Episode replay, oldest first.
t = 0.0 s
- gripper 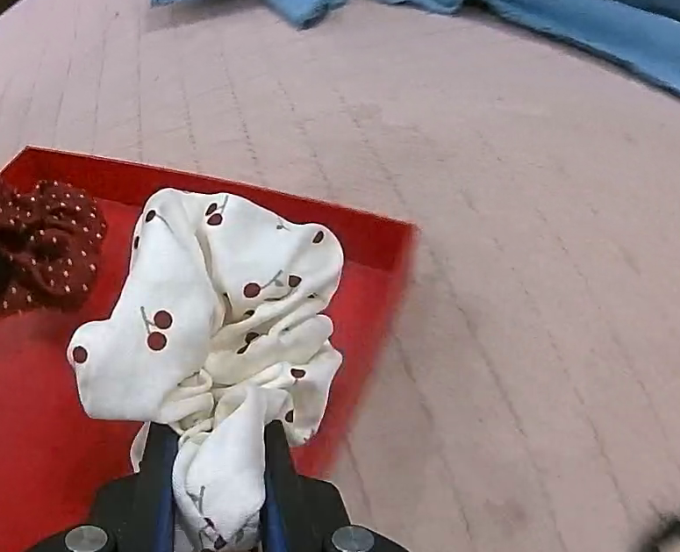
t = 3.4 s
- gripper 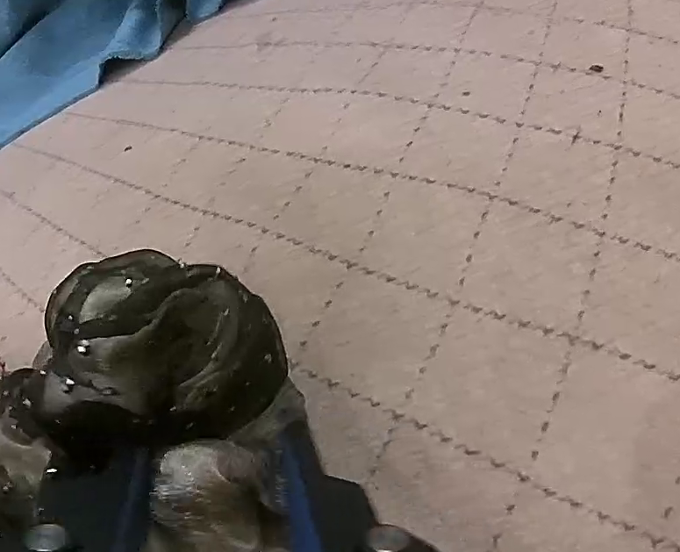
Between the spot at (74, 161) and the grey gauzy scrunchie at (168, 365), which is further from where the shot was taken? The spot at (74, 161).
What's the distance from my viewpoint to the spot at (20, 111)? 34.5cm.
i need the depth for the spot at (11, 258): 23.3cm.
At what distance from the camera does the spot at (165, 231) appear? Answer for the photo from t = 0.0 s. 12.1cm.
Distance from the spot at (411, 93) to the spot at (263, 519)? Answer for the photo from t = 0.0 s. 31.6cm.
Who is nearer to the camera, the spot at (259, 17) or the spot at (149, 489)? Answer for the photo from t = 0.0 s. The spot at (149, 489).
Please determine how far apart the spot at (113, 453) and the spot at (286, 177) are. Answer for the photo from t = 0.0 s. 17.8cm.
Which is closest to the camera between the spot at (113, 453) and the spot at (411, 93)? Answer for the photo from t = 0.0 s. The spot at (113, 453).
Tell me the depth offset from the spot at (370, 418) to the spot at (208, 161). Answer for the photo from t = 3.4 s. 8.9cm.
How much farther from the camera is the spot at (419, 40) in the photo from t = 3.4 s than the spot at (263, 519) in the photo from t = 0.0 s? 12.7cm.
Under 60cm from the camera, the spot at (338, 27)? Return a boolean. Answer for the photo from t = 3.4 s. True
